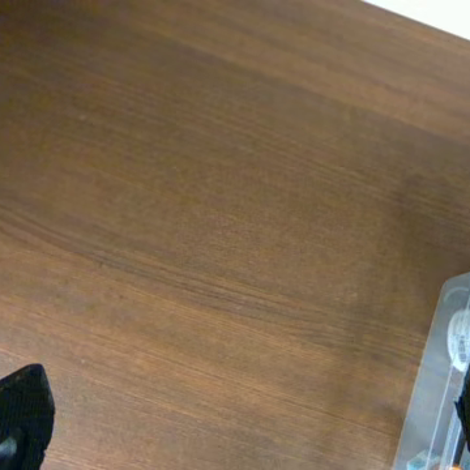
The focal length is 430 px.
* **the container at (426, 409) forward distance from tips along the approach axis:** 0.234 metres
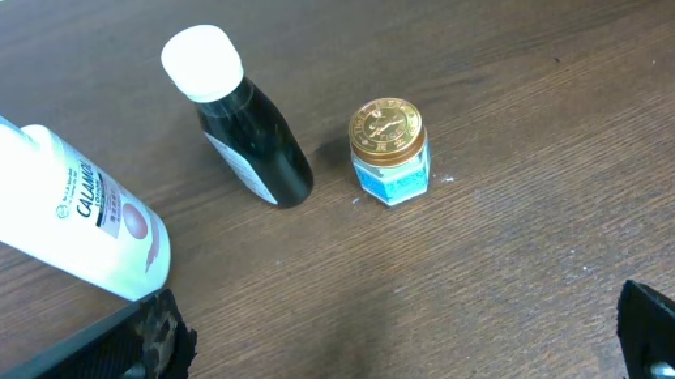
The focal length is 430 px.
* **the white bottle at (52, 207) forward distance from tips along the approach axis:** 0.074 metres
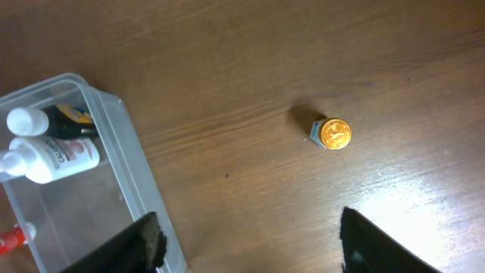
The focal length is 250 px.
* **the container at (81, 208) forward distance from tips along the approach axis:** 0.227 metres
